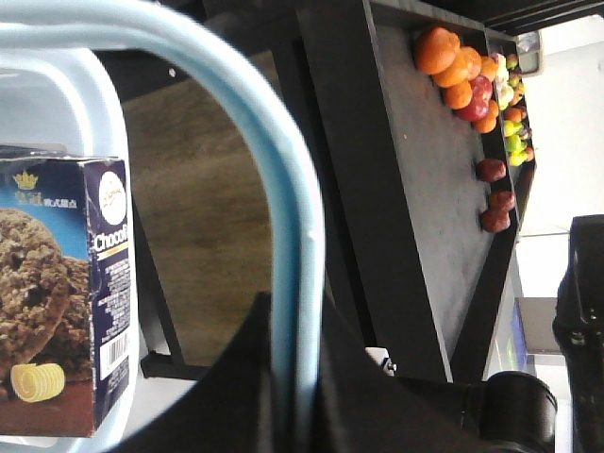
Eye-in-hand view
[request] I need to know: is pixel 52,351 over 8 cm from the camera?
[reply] yes
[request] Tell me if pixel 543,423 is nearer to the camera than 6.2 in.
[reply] no
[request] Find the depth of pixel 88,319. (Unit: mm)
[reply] 204 mm
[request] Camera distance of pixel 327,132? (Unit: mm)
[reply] 774 mm
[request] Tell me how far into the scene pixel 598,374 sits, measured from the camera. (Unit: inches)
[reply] 10.7 in
